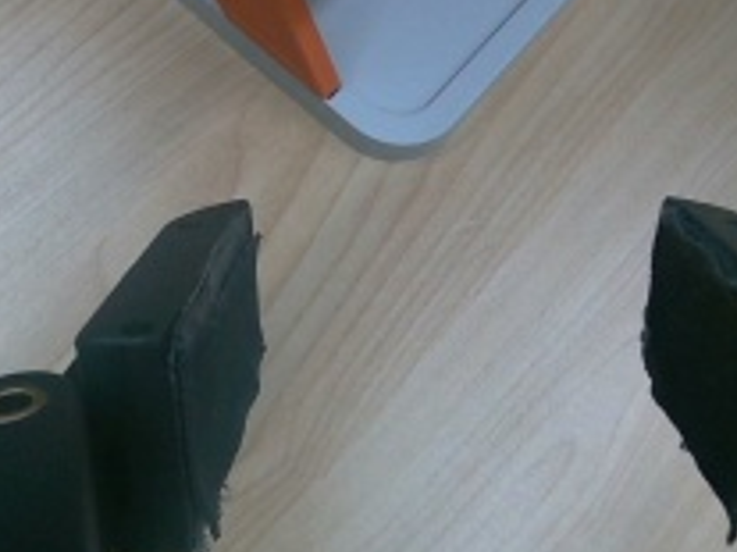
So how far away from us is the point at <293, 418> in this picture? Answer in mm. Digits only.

207

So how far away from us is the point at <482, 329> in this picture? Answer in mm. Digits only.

221

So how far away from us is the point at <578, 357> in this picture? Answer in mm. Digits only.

223

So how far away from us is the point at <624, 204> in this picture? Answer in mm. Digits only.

238

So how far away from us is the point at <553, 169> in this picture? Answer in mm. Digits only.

236

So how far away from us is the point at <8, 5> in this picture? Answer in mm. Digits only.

221

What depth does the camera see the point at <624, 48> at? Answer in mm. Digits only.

251

